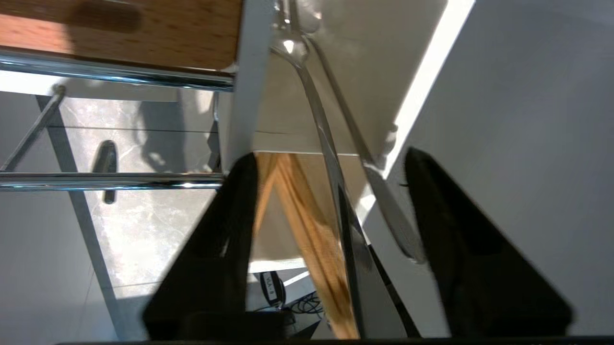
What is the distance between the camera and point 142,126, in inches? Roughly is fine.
30 inches, roughly.
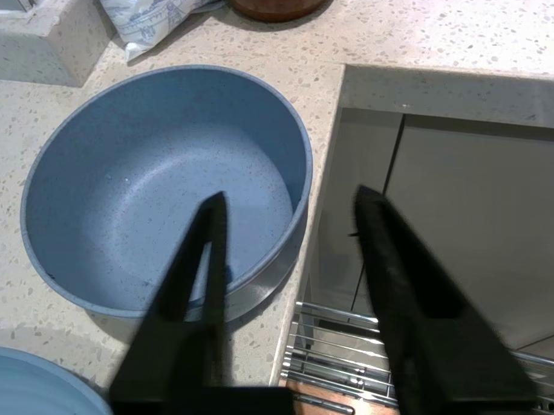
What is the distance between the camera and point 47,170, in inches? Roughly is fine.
6 inches, roughly.
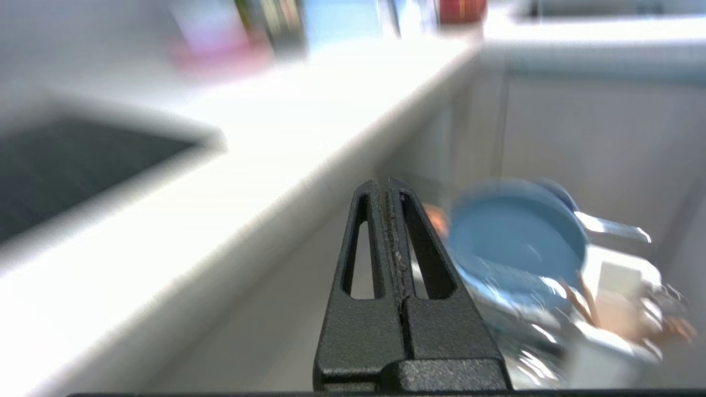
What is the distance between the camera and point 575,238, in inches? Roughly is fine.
20 inches, roughly.
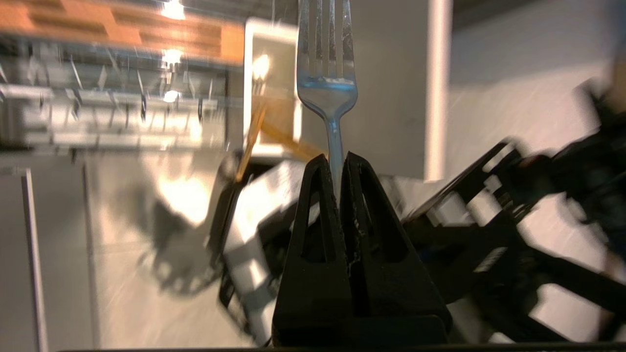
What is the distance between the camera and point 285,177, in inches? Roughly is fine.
30 inches, roughly.
